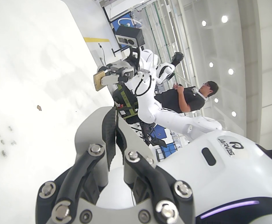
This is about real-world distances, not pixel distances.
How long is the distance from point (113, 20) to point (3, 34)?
5902mm

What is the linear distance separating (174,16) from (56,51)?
6057 millimetres

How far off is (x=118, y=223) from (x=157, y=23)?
6.453m

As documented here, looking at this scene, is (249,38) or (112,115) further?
(249,38)

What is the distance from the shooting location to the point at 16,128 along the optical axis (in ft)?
0.734

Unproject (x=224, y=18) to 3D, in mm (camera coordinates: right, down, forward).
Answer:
(2670, -2812, 4384)

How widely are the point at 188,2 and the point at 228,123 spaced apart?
4.785 m

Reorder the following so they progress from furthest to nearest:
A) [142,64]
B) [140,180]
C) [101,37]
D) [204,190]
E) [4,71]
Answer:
[101,37], [142,64], [204,190], [4,71], [140,180]

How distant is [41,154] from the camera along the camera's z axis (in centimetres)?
25.7

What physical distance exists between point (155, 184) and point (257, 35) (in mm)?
5371

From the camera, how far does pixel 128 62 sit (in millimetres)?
415

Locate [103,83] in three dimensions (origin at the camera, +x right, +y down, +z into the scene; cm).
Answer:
(-8.2, -7.3, 34.6)

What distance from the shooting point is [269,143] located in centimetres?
503.2

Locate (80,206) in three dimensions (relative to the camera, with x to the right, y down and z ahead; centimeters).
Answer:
(-2.5, 4.3, 5.7)

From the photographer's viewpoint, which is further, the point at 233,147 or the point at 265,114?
the point at 265,114

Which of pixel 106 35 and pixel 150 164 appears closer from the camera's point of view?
pixel 150 164

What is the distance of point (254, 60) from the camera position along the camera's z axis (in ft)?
13.861

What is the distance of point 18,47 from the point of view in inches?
11.51

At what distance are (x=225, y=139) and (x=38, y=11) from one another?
72.1 centimetres

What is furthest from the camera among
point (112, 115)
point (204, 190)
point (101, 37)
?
point (101, 37)

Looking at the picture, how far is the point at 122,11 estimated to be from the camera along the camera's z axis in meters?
4.890

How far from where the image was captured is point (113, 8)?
4.938 meters

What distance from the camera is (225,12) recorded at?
14.007ft
